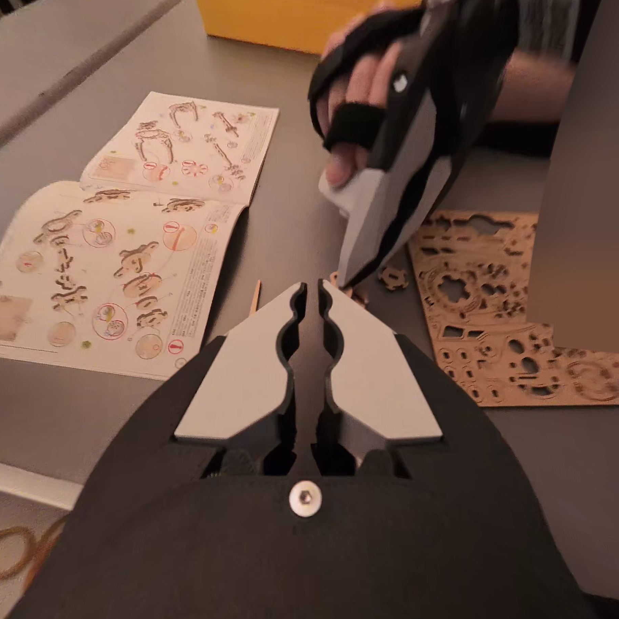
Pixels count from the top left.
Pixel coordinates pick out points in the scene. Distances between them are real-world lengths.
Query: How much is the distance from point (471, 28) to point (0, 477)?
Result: 28 cm.
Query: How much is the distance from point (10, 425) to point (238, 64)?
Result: 43 cm.
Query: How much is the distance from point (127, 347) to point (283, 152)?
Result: 22 cm.
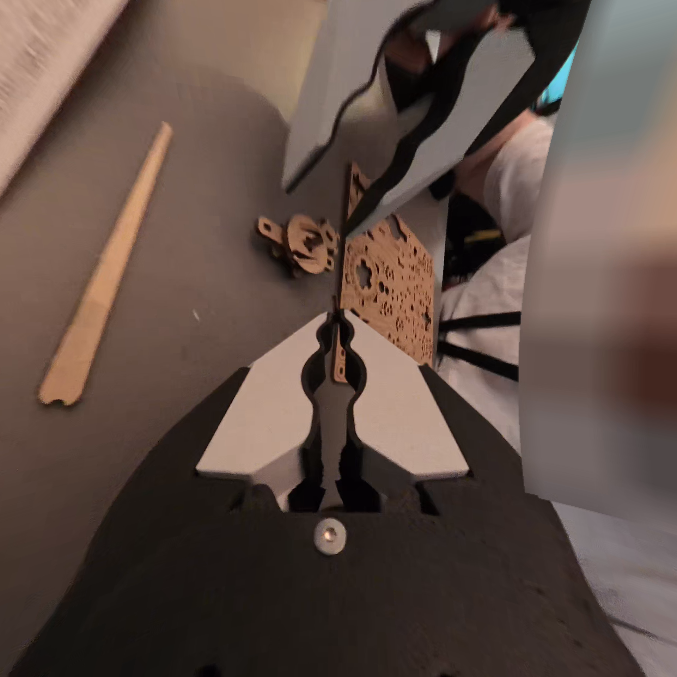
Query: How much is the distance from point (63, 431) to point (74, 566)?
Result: 4 cm.
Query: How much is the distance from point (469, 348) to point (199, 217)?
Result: 30 cm.
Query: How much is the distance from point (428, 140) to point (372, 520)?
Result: 14 cm.
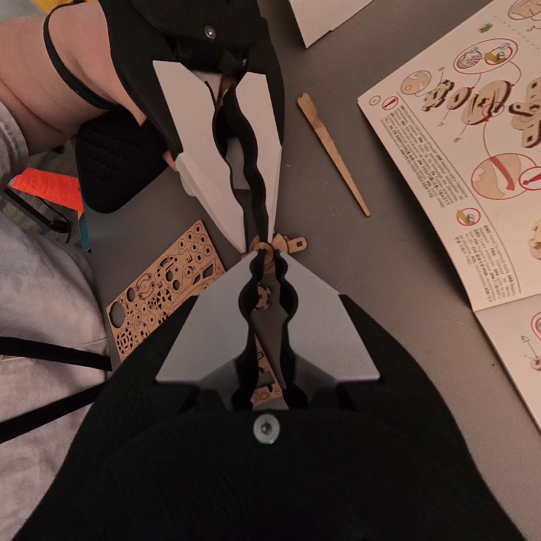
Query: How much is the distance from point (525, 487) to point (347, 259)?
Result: 14 cm.
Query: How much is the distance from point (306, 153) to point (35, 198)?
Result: 240 cm.
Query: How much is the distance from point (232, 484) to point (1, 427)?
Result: 27 cm.
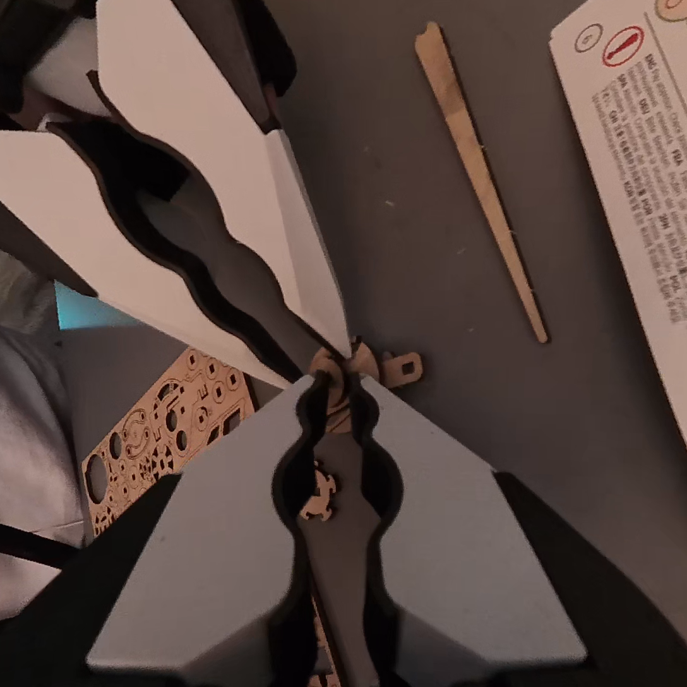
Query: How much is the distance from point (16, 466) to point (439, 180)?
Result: 30 cm.
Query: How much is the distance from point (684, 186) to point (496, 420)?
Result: 7 cm.
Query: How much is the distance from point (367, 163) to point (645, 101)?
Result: 9 cm.
